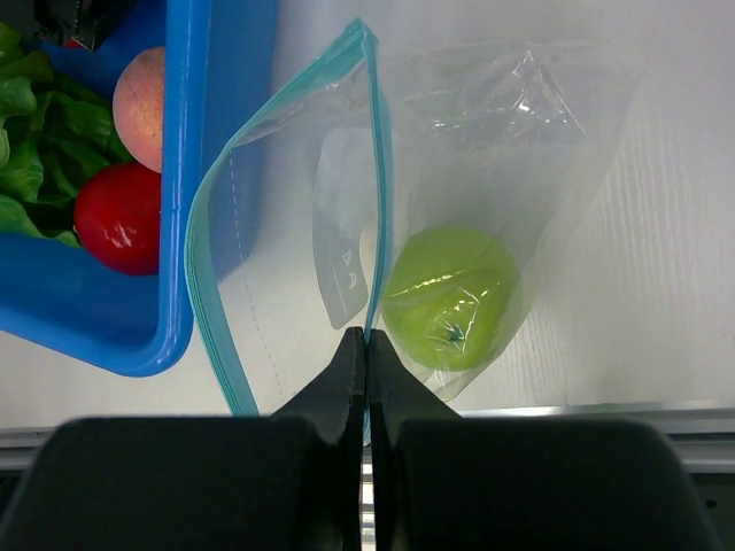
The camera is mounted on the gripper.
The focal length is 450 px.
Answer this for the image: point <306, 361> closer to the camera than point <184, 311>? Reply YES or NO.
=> NO
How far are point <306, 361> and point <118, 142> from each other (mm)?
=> 214
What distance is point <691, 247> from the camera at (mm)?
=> 260
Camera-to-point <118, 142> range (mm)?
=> 328
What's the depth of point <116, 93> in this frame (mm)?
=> 252
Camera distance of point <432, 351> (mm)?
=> 240
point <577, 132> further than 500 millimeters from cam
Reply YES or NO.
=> NO
